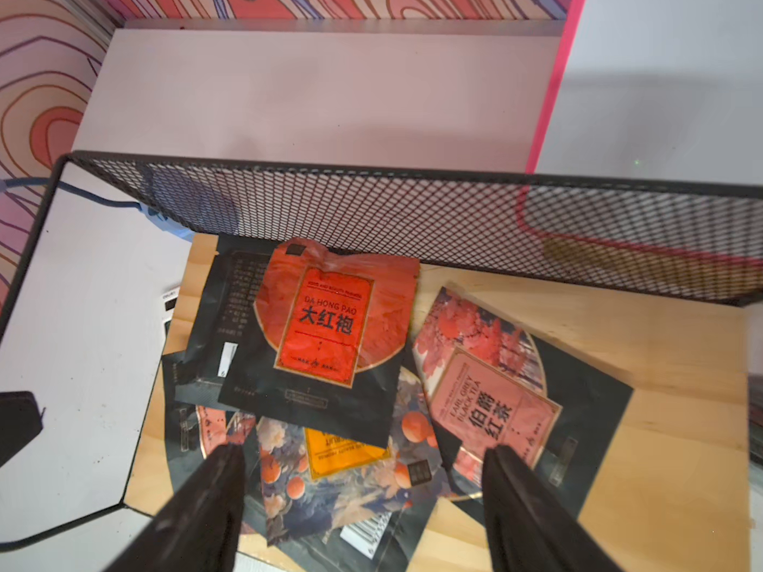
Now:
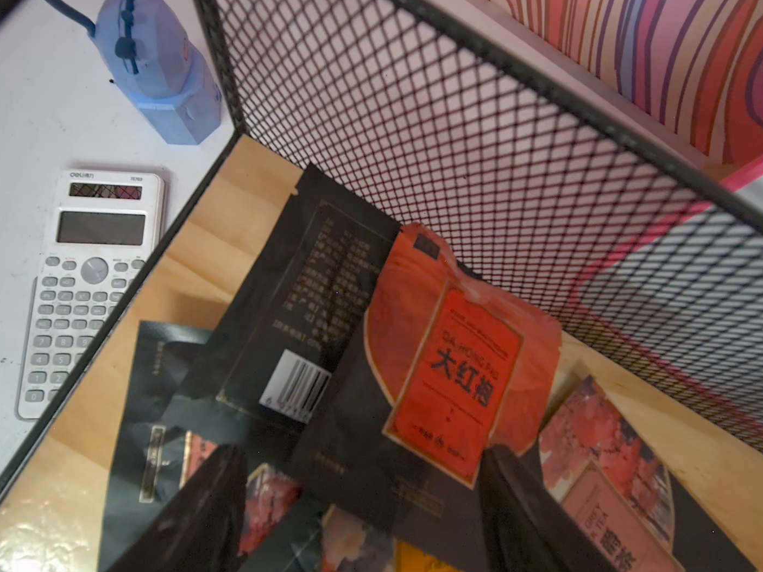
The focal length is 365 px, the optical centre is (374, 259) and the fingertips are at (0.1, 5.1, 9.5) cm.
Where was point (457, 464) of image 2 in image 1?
[332, 374]
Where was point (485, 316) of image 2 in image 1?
[339, 277]
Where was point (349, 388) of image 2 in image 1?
[250, 348]
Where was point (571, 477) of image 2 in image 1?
[443, 363]
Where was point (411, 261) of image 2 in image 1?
[284, 263]
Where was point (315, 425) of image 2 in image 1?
[233, 374]
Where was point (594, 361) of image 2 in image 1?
[458, 275]
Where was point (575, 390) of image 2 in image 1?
[437, 301]
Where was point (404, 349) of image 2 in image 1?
[281, 316]
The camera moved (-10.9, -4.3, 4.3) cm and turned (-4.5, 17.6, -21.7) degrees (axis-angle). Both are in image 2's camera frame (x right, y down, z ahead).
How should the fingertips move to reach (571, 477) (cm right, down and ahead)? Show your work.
Match in image 1: (443, 363)
Lens distortion: small
Without the rotation = (443, 363) rotated by (4.5, -17.6, 21.7) degrees = (295, 330)
Shift in x = 295 - 571 = -276 px
Pixels from centre = 295 - 374 = -79 px
Depth = (focal length · move right - pixels from centre · move ahead) / shift = (365 · (-10.9) - (-79) · 4.3) / (-276) = (-3978.5 - (-339.7)) / (-276) = -3638.8 / (-276) = 13.2 cm
Right of the camera ≈ 7.2 cm
Down from the camera ≈ 7.4 cm
From the fingertips = (right, down, depth) - fingertips = (7.2, 7.4, 13.2) - (0.1, 5.1, 9.5) = (7.1, 2.3, 3.7) cm
Between the fingers? no
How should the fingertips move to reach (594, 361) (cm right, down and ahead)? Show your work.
Match in image 1: (458, 275)
Lens distortion: small
Without the rotation = (458, 275) rotated by (4.5, -17.6, 21.7) degrees = (341, 255)
Shift in x = 341 - 594 = -253 px
Pixels from centre = 341 - 374 = -33 px
Depth = (focal length · move right - pixels from centre · move ahead) / shift = (365 · (-10.9) - (-33) · 4.3) / (-253) = (-3978.5 - (-141.9)) / (-253) = -3836.6 / (-253) = 15.2 cm
Right of the camera ≈ 9.2 cm
Down from the camera ≈ 4.0 cm
From the fingertips = (right, down, depth) - fingertips = (9.2, 4.0, 15.2) - (0.1, 5.1, 9.5) = (9.1, -1.1, 5.7) cm
Between the fingers? no
